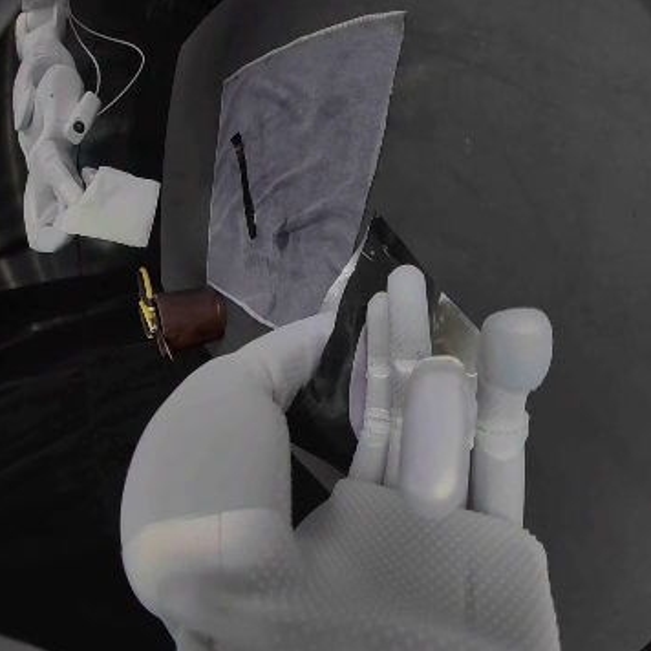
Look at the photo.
1. What distance is point x=262, y=128 from the camera at (centimeters)? Spell it out.
Twenty-nine centimetres
2. Which has more distance from the camera: point x=224, y=139 or point x=414, y=189?
Point x=224, y=139
3. point x=244, y=269 further than 20 centimetres from cam
(yes/no)
Yes
4. Which one is closer to the lens, point x=458, y=258 or point x=202, y=205, in this image?
Point x=458, y=258
5. I need to know if point x=333, y=240 is closer than 14 centimetres to the camera. (yes/no)
No
6. How far apart, point to point, are point x=333, y=240 and point x=202, y=205 (centimeters)? Spell it out.
Thirty-three centimetres
